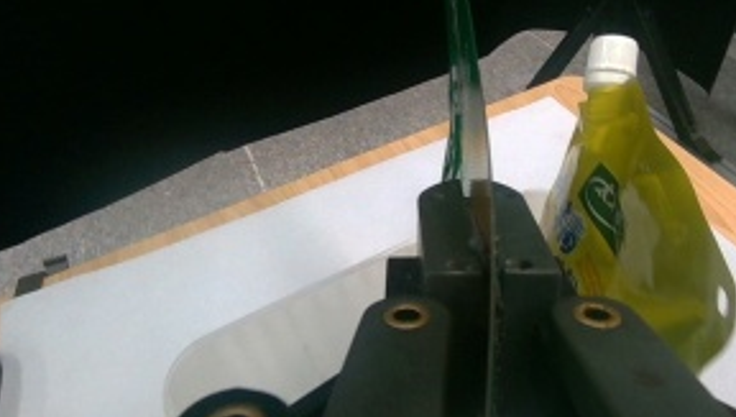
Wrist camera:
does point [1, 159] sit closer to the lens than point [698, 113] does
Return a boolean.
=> True
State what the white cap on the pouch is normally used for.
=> It is used to close the pouch's spout so the contents don't spill.
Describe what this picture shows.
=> A dark gripper is over a white surface with wood-look edges, with a green and clear strip-like item at its jaws, a yellow pouch with a white cap to the right, and a grey floor beyond.
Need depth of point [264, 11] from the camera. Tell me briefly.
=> Point [264, 11] is at a depth of 1.170 m.
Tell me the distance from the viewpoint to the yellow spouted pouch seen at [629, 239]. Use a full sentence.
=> In this image, the depth of the yellow spouted pouch seen at [629, 239] is roughly 0.187 m.
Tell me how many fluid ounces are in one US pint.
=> There are 16 US fluid ounces in one US pint.
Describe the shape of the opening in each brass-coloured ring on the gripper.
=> Round
